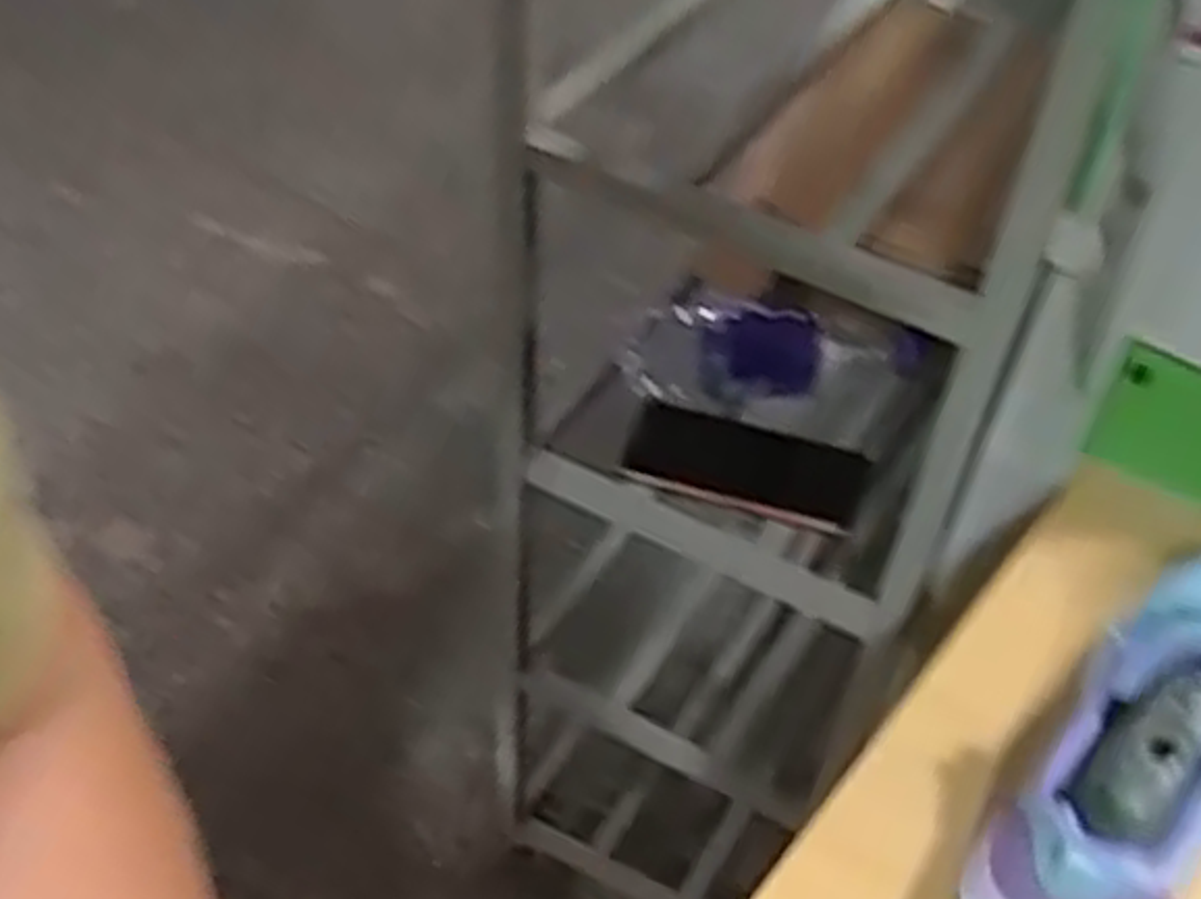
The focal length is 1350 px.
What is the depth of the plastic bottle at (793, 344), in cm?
95.1
